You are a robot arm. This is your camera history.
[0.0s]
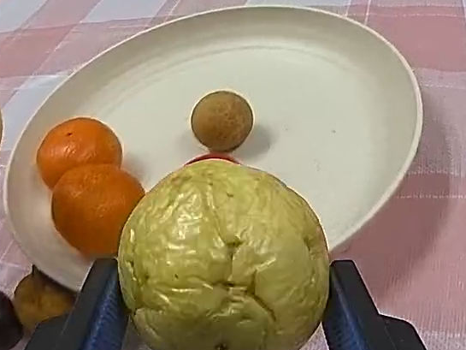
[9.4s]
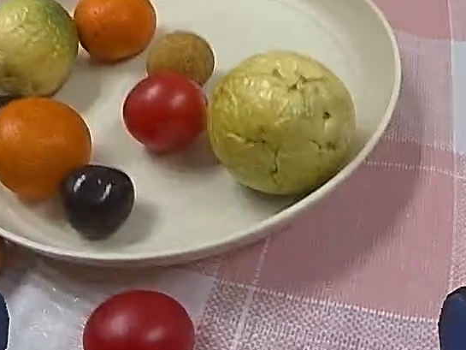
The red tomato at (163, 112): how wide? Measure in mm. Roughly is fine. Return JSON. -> {"value_mm": 32}
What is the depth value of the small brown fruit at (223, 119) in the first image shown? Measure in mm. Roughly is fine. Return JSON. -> {"value_mm": 246}
